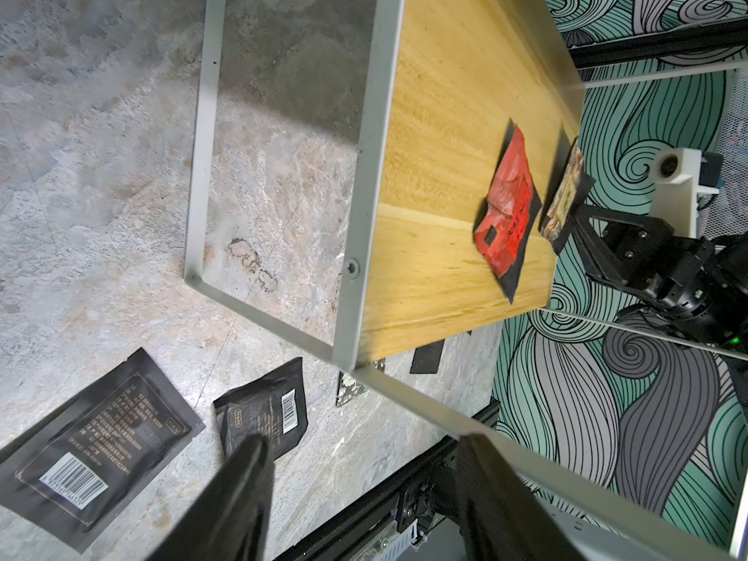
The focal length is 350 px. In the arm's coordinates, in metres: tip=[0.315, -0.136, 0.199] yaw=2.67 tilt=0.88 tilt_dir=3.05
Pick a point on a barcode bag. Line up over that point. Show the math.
Barcode bag: at (83, 467)
Where the gripper would land: (134, 300)
Offset right in the picture ≈ -0.036 m
Offset up in the picture ≈ -0.089 m
Picture right, in the arm's axes = (cos(yaw), sin(yaw)) = (cos(2.67), sin(2.67)) = (-0.891, 0.454)
Picture up, in the arm's axes = (-sin(yaw), cos(yaw)) = (-0.454, -0.891)
Move = offset right · picture right + offset up · picture up = -0.036 · (-0.891, 0.454) + (-0.089) · (-0.454, -0.891) = (0.072, 0.063) m
Goal = tip + move = (0.315, -0.136) + (0.072, 0.063) = (0.387, -0.073) m
Distance to move = √(0.072² + 0.063²) = 0.096 m
Lined up before the move (within 0.02 m)? 0.096 ≥ 0.02, so no
